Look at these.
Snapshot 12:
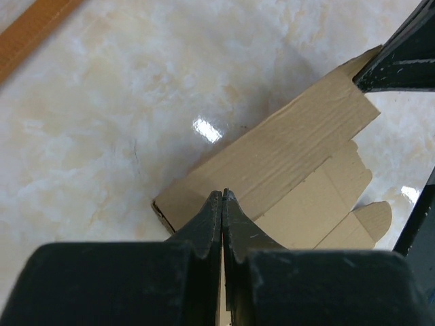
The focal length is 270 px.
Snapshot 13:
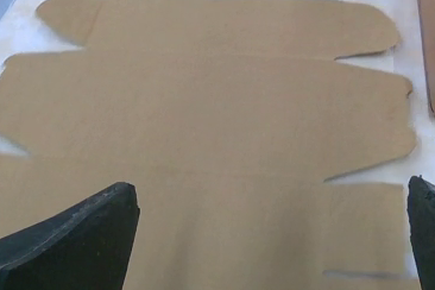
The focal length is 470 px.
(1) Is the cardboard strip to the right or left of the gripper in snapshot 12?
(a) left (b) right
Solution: a
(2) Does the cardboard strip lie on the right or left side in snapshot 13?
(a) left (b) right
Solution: b
